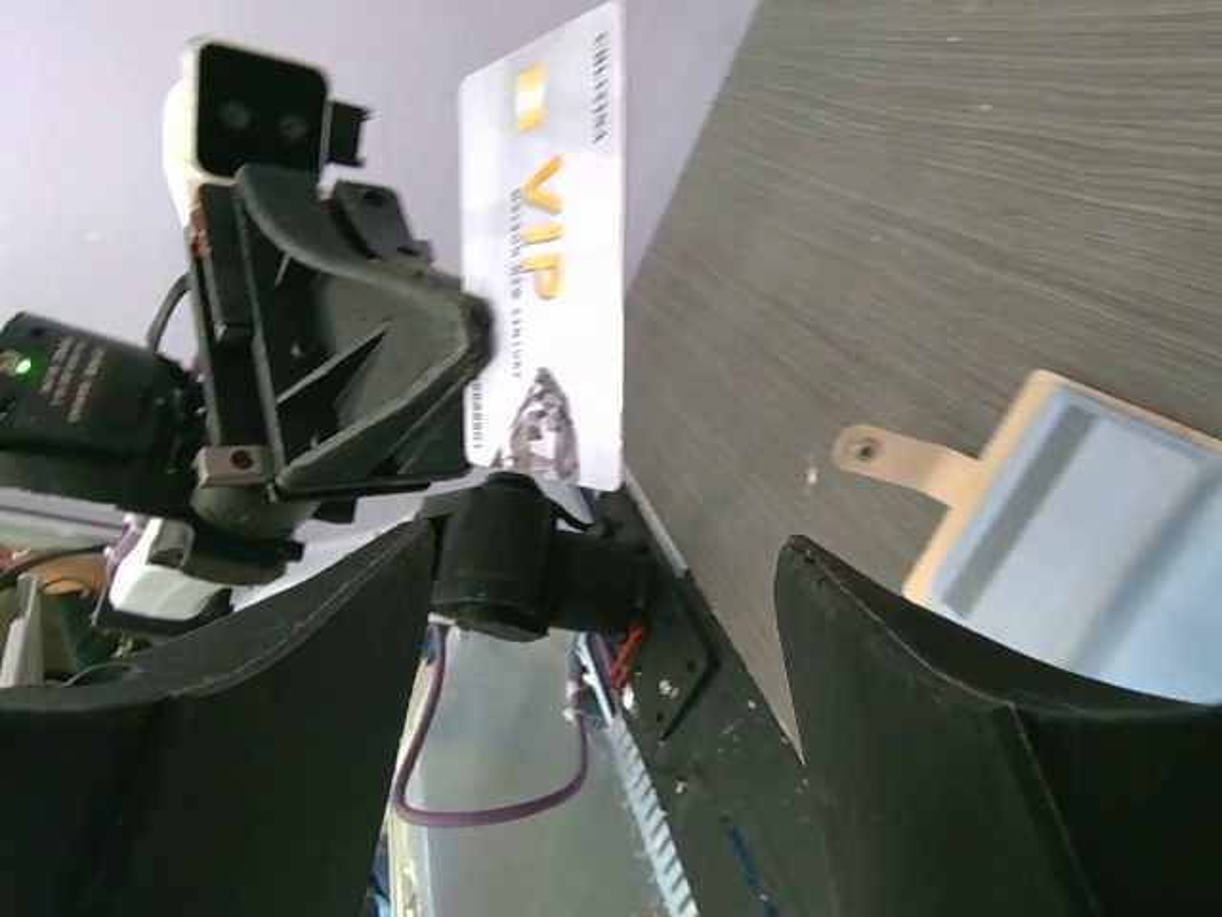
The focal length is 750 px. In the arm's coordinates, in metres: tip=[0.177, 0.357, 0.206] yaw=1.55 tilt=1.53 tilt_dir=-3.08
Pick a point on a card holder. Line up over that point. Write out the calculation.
Card holder: pixel (1079, 524)
Going straight down, the gripper lands at: (1141, 694)
Gap right in the image ≈ 0.007 m (measured parallel to the ground, though from here the point appears left of the landing spot)
Gap up in the image ≈ 0.052 m
Image right, in the arm's axes = (cos(yaw), sin(yaw)) = (cos(1.55), sin(1.55)) = (0.021, 1.000)
Image up, in the arm's axes = (-sin(yaw), cos(yaw)) = (-1.000, 0.021)
Move = gap right · image right + gap up · image up = 0.007 · (0.021, 1.000) + 0.052 · (-1.000, 0.021) = (-0.052, 0.008) m
New position = tip + move = (0.177, 0.357) + (-0.052, 0.008) = (0.125, 0.365) m
Distance to move = √((-0.052)² + 0.008²) = 0.053 m
Lined up before the move (within 0.02 m)? 0.053 ≥ 0.02, so no
